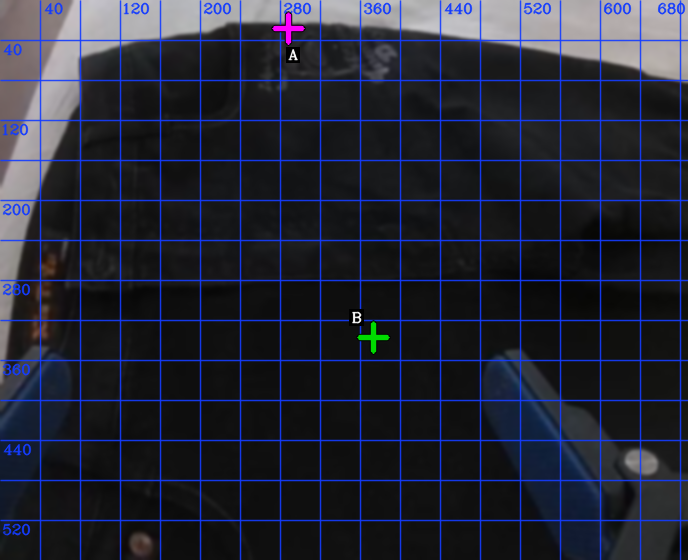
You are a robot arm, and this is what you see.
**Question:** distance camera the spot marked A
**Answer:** Roughly 0.357m.

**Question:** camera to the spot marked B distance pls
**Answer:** Approximately 0.268m.

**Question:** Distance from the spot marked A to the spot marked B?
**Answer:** Roughly 0.251m.

